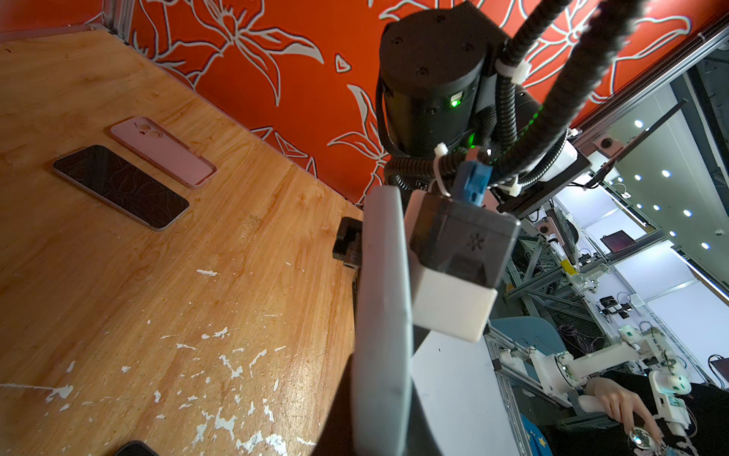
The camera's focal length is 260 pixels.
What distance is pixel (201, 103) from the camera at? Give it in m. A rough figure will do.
0.59 m.
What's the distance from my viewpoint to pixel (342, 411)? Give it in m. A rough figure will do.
0.07 m.
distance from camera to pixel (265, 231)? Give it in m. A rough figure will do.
0.51 m.
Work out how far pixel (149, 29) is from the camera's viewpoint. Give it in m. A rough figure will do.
0.60 m.
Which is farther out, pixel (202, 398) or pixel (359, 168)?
Pixel (359, 168).
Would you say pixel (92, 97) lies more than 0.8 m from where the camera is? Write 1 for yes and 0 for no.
0
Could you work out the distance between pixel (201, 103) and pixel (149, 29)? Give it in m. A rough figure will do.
0.20 m.
